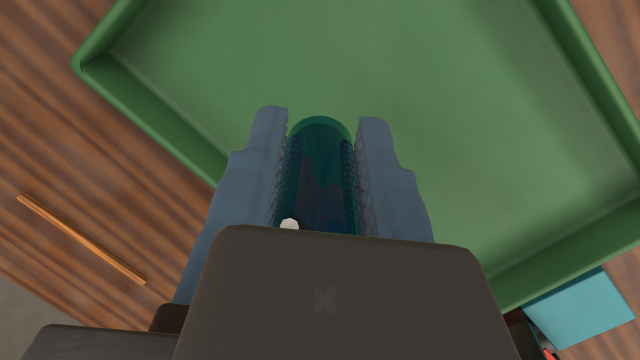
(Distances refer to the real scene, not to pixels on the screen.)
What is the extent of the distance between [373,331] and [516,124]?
0.37 meters

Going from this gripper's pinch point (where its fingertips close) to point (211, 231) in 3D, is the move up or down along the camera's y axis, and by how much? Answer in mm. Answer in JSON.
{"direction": "down", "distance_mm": 30}

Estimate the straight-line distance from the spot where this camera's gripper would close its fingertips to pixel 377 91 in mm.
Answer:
203

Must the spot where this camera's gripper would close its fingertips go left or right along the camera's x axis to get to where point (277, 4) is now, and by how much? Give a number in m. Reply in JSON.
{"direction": "left", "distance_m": 0.032}

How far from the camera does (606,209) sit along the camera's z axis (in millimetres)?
412

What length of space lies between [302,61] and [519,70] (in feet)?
0.56

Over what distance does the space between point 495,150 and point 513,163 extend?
0.074 feet

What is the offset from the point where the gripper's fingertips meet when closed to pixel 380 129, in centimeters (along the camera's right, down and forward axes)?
(2.1, 0.1, -1.4)

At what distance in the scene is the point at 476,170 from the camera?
0.39 metres

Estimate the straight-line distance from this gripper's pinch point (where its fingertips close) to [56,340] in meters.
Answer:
0.12

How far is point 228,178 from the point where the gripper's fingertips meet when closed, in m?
0.06

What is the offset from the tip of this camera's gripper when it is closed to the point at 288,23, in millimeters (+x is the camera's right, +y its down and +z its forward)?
(-24, -100, 164)

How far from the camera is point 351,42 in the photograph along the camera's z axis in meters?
0.34

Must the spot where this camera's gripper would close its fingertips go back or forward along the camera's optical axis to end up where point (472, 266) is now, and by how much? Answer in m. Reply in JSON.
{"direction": "back", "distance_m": 0.119}

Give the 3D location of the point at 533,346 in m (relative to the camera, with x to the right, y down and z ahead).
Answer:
(0.214, 0.167, 0.441)

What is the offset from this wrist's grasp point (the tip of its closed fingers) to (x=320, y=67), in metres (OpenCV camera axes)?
(0.000, -0.071, 0.181)

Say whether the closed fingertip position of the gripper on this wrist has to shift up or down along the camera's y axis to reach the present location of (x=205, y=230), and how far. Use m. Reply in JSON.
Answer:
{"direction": "down", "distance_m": 0.030}

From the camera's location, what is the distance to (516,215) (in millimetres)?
419

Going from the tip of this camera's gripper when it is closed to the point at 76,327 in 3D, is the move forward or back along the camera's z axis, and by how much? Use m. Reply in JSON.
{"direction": "back", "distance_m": 0.106}

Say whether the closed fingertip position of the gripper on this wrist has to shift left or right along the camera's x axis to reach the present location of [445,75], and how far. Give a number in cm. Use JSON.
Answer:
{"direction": "right", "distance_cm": 9.9}
